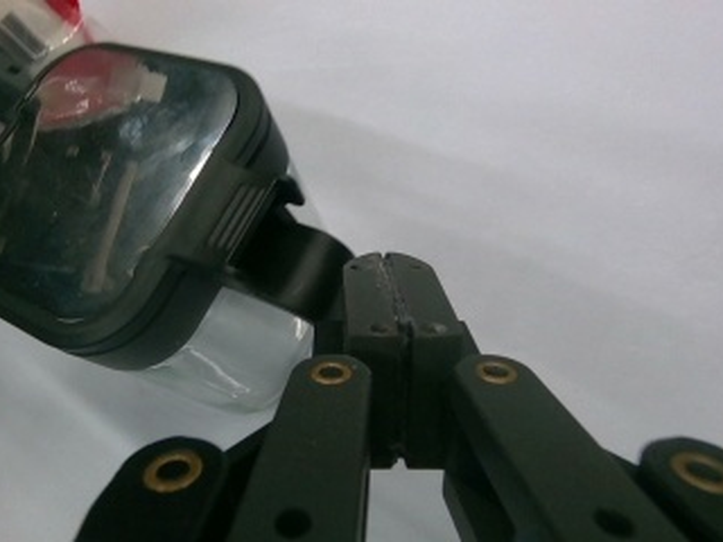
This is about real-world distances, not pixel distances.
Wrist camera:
1. what is distance between the spot at pixel (516, 403) and the spot at pixel (68, 195)
Reply in plain English.
As the crow flies, the spot at pixel (516, 403) to the spot at pixel (68, 195) is 10.8 cm.
2. So how far away from us is the spot at pixel (351, 229) in this picture? Reply in plain English.
The spot at pixel (351, 229) sits 19.2 cm from the camera.
3. Find the real distance, not the image one, between the spot at pixel (89, 473) and the spot at pixel (16, 123). Reply in plain English.
The spot at pixel (89, 473) and the spot at pixel (16, 123) sit about 12.3 cm from each other.
